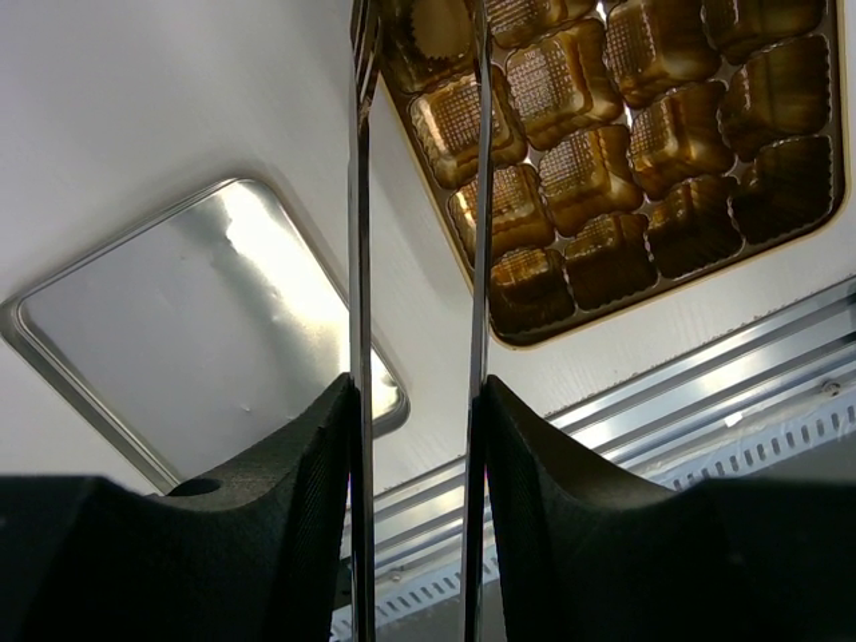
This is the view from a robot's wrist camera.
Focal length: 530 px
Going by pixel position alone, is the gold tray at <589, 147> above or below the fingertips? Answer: Above
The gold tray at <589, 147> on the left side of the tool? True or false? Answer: False
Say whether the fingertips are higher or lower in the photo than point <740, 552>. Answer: Higher
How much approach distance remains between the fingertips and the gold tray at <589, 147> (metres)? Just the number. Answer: 0.138
